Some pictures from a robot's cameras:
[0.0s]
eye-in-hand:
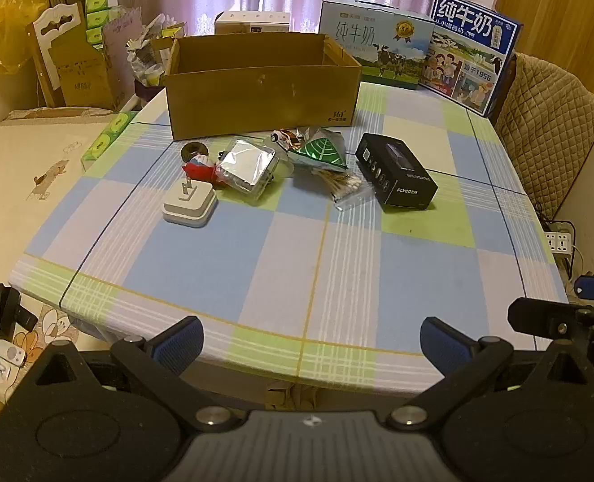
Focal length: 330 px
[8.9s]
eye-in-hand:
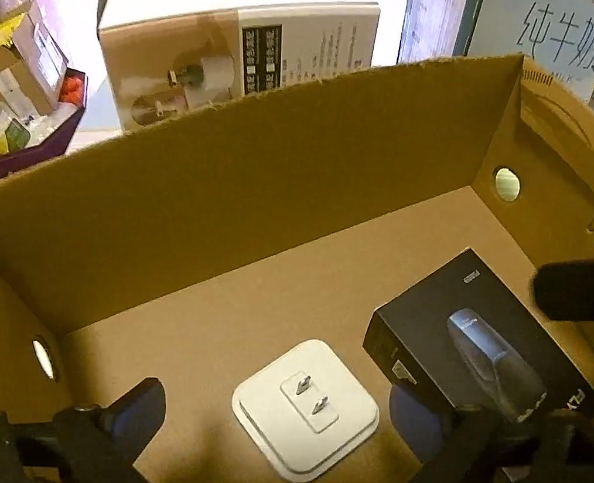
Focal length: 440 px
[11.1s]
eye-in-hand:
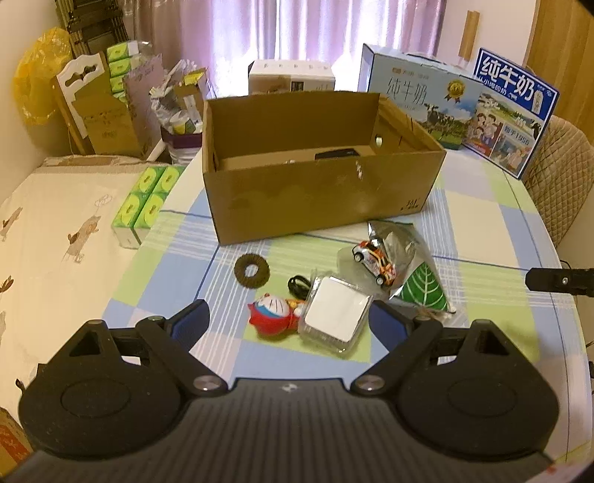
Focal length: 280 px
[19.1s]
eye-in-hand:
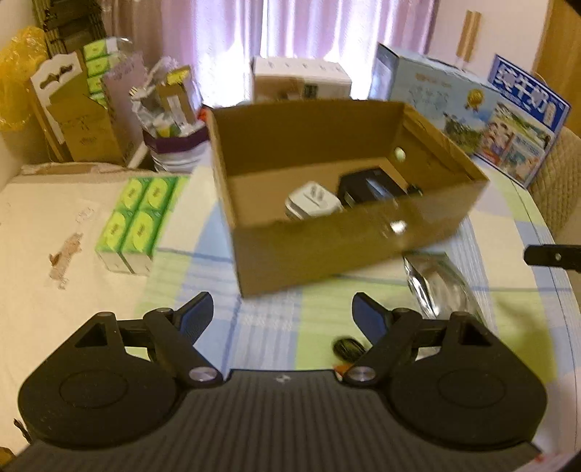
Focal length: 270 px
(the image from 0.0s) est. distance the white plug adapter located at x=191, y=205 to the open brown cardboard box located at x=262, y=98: 0.233 metres
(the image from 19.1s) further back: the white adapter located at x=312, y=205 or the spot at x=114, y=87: The spot at x=114, y=87
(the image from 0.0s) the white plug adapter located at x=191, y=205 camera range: 0.398 metres
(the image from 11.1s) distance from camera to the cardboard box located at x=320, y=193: 0.337 metres
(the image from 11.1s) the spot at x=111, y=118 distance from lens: 0.850 metres
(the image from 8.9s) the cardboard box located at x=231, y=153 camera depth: 0.198 metres
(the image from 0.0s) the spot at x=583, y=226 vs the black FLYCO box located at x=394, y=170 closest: The black FLYCO box located at x=394, y=170
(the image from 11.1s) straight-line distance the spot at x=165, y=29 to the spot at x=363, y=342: 1.768 metres
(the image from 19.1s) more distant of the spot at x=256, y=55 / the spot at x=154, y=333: The spot at x=256, y=55
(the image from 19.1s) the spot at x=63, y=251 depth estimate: 0.606 metres
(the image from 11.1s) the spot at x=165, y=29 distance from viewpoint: 1.154 metres
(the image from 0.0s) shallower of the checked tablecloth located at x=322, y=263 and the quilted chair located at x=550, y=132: The checked tablecloth
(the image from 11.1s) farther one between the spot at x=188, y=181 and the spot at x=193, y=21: The spot at x=193, y=21
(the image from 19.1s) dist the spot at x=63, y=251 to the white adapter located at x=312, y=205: 0.741 metres
